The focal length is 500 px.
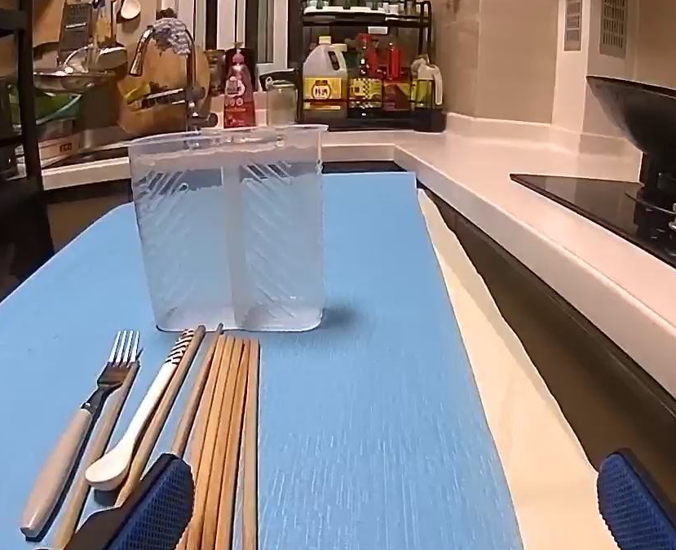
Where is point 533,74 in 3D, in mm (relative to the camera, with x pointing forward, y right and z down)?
(1123, 476, -515)

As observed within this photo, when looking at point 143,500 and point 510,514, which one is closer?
point 143,500

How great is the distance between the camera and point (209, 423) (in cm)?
27.6

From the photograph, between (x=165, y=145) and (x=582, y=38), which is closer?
(x=165, y=145)

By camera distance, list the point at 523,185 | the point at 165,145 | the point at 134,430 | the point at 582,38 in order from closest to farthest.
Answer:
1. the point at 134,430
2. the point at 165,145
3. the point at 523,185
4. the point at 582,38

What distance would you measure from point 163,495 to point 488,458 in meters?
0.19

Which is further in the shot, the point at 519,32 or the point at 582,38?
the point at 519,32

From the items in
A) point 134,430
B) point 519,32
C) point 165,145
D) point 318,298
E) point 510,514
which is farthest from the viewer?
point 519,32

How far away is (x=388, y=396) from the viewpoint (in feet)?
0.99

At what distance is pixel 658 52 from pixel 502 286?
87.6 centimetres

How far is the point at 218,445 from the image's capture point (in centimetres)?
25.8

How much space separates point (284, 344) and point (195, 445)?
0.411ft

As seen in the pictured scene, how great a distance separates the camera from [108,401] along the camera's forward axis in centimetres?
30.1

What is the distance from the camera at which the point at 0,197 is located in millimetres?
809

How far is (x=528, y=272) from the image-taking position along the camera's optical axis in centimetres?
47.6

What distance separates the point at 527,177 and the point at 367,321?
420 millimetres

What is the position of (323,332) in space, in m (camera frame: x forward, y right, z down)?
(0.385, -0.011, 0.044)

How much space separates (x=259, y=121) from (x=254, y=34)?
332 millimetres

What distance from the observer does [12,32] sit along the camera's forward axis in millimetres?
802

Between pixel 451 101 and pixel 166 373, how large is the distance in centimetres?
120.4

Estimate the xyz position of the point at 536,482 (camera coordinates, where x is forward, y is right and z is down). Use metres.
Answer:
(0.223, 0.099, 0.104)

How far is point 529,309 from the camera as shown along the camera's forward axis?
41.7 cm

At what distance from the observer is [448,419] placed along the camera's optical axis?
279 mm
